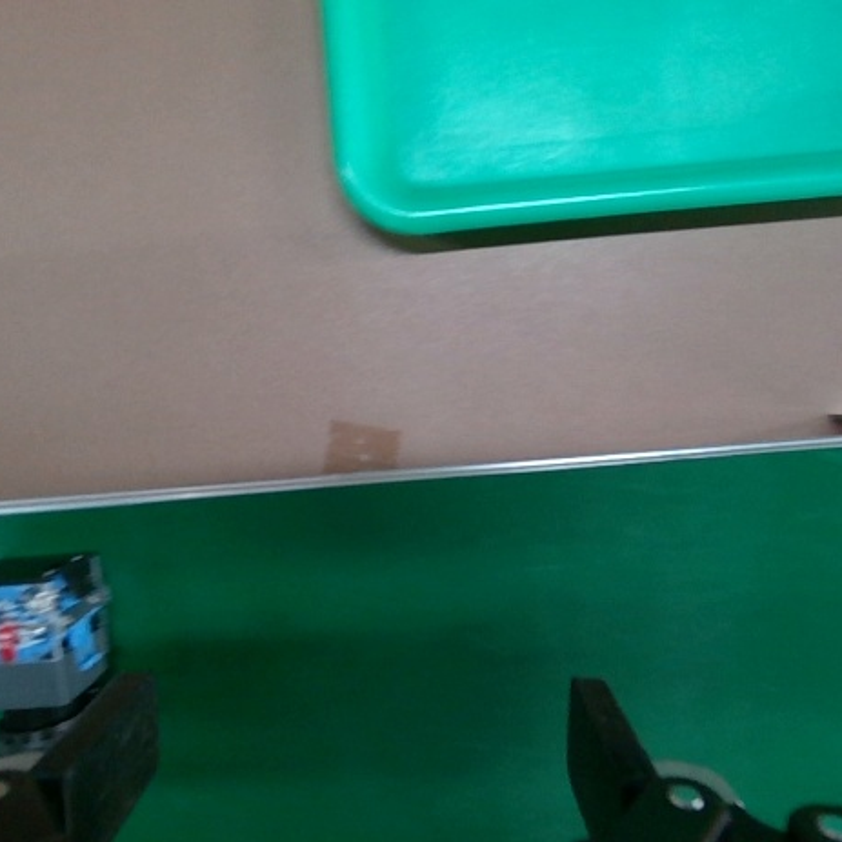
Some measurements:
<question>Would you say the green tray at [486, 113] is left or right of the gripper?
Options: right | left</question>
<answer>right</answer>
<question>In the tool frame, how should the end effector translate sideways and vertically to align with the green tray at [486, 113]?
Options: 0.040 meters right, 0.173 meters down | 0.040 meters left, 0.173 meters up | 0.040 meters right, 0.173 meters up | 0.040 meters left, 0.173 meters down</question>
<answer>0.040 meters right, 0.173 meters up</answer>
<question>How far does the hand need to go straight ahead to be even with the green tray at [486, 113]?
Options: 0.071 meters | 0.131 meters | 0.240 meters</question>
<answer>0.131 meters</answer>
